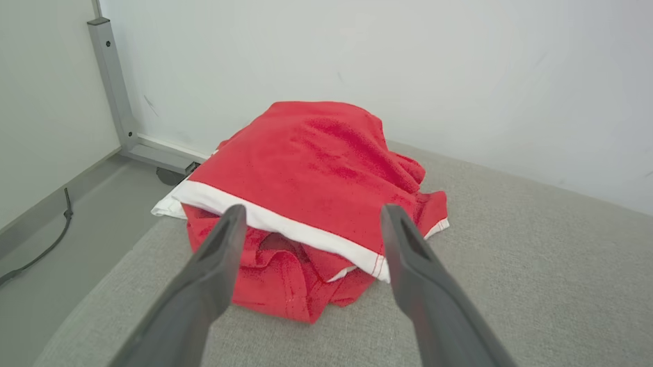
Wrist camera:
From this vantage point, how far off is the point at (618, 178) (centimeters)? 59.5 cm, roughly.
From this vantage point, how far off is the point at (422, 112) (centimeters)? 62.3 cm, roughly.
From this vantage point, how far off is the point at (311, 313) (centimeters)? 26.3 cm, roughly.
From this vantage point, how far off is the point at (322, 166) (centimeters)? 29.3 cm, roughly.
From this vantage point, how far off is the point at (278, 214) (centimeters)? 27.4 cm, roughly.
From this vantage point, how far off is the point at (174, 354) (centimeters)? 6.4 cm, roughly.
